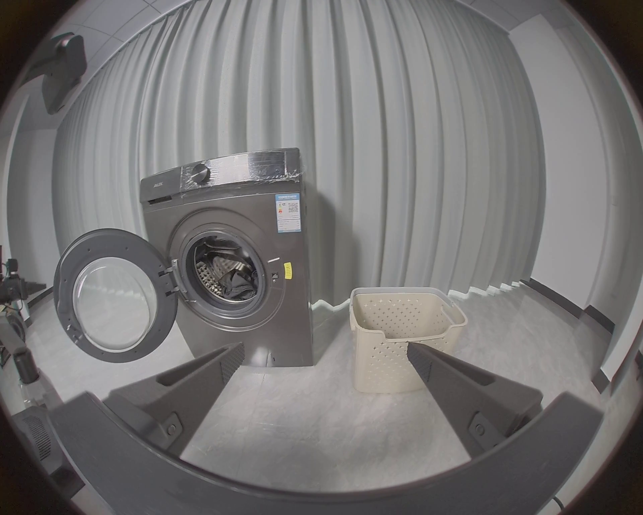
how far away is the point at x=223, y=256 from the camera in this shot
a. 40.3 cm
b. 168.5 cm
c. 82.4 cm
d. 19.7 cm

c

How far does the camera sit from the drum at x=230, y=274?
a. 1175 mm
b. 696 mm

b

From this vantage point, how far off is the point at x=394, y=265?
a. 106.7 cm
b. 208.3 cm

a

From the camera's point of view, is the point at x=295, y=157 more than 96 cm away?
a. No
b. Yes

a

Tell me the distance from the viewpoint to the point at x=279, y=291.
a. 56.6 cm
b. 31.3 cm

a

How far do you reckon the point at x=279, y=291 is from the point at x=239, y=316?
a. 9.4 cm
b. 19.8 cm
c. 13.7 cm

b

